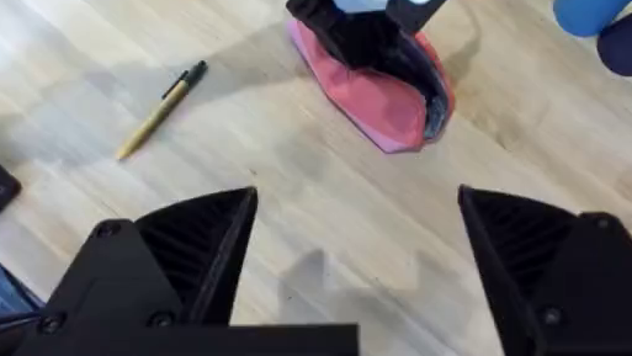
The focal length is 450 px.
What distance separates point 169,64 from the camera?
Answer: 54.2 cm
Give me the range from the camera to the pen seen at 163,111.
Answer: 52.6 cm
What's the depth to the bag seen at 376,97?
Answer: 47.5 cm
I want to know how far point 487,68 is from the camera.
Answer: 54.5 cm
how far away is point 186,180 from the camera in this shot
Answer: 52.0 cm
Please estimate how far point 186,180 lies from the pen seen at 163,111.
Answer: 8.4 cm
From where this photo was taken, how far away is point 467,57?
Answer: 54.8 cm
